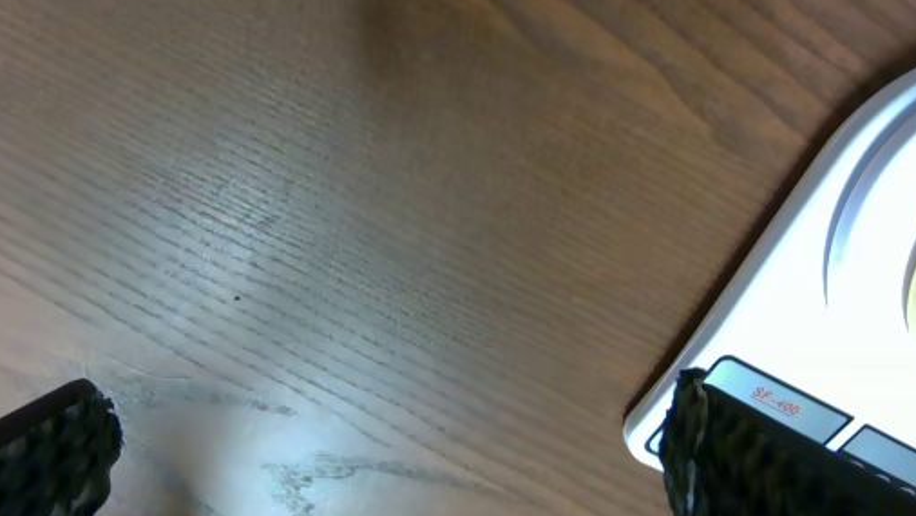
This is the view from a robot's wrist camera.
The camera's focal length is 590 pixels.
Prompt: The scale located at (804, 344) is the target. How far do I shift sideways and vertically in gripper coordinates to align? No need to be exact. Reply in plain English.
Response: You'd move 6 in right and 3 in down.

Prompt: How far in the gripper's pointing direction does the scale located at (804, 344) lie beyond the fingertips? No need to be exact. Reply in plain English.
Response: 4 in along the approach axis.

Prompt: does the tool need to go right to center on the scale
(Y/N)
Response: Y

